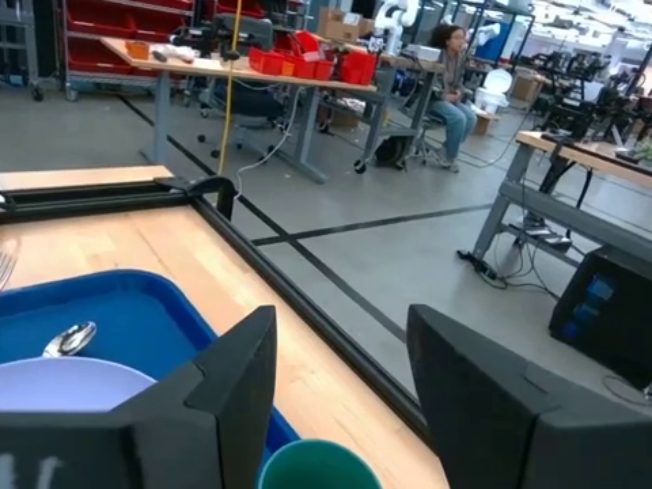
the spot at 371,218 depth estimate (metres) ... 3.079
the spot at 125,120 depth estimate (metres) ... 3.627
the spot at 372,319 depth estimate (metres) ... 2.059
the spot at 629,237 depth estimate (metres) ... 2.209
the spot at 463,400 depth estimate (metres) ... 0.077
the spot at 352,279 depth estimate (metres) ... 2.329
